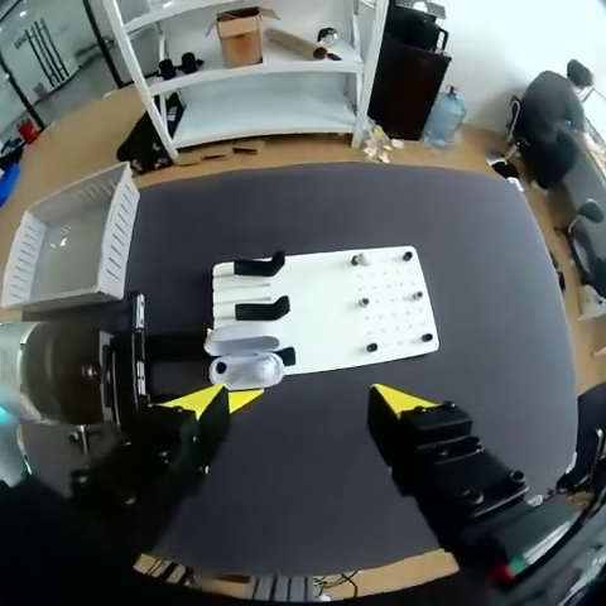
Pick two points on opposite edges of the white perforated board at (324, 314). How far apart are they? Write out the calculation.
True size: about 15.4 cm
Edges: (318, 254), (330, 368)
Size in the image = sqrt((330 - 318)^2 + (368 - 254)^2) = 115 px
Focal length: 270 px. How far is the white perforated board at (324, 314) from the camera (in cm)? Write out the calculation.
Depth = focal length * true size / size in the image = 270 * 15.4 / 115 = 36.2 cm
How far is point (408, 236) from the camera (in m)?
0.390
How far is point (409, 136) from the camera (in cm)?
144.6
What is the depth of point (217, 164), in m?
1.368
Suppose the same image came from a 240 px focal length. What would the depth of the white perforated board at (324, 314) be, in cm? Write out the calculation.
Depth = focal length * true size / size in the image = 240 * 15.4 / 115 = 32.1 cm
